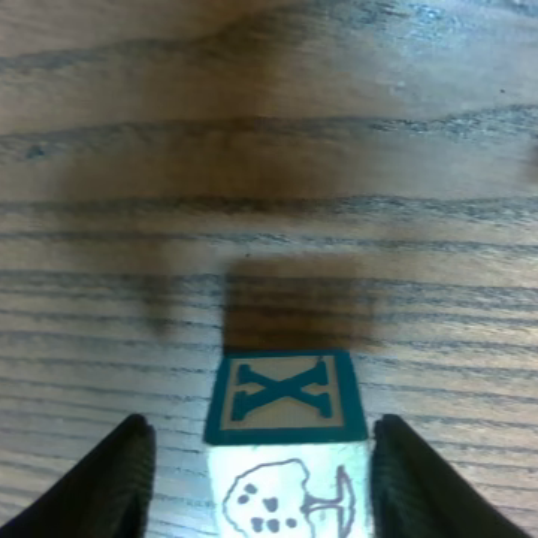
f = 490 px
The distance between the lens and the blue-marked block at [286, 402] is 0.093 m.
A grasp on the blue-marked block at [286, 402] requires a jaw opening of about 0.029 m.
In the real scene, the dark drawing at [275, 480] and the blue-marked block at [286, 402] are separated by 0.014 m, point to point.
